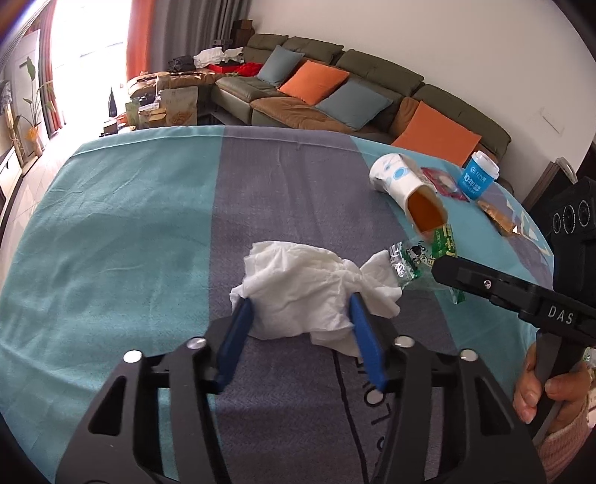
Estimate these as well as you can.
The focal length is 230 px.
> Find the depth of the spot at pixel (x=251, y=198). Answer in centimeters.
17 cm
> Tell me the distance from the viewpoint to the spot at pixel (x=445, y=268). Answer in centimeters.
12 cm
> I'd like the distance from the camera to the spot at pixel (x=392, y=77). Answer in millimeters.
1176 mm
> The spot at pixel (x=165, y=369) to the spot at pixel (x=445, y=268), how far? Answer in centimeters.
15 cm
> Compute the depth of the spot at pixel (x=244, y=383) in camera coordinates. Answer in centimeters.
9 cm
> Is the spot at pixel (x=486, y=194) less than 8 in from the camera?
No
